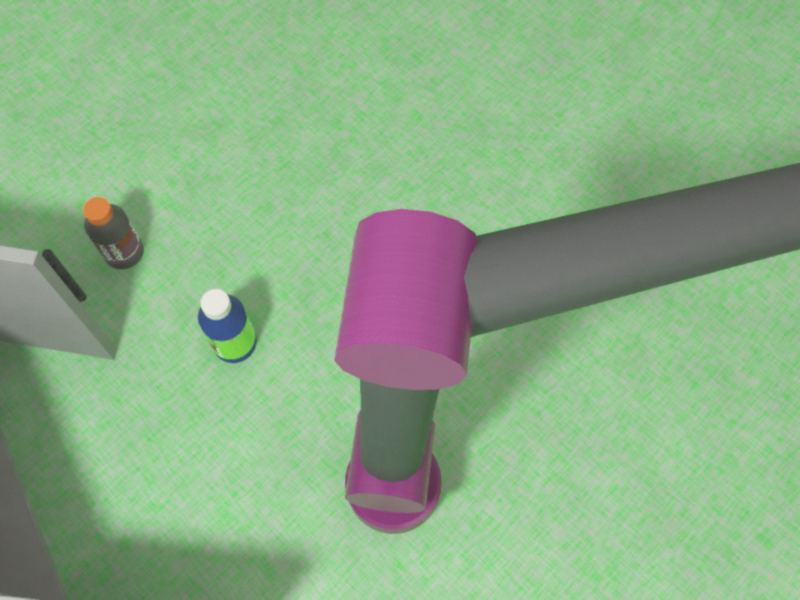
Estimate the distance between the camera and the point at (333, 258).

119.7 centimetres

Guess how far the bottle near (226, 326) is from the lens.

106.2 centimetres

Which is farther out, the point at (261, 110) or the point at (71, 317)?

The point at (261, 110)

How far away does the point at (751, 249) sit from the point where this was shot?

66.7 centimetres

Of the two, the point at (117, 216) and the point at (618, 255), which one is farther back?

The point at (117, 216)

Please compute the straight-line distance between the bottle near (226, 326) and the point at (117, 216).

19.5 centimetres

Is the point at (621, 476) more than 50 centimetres from where the picture was taken?

Yes

distance from the point at (751, 249) to the point at (71, 317)?

69.2 centimetres

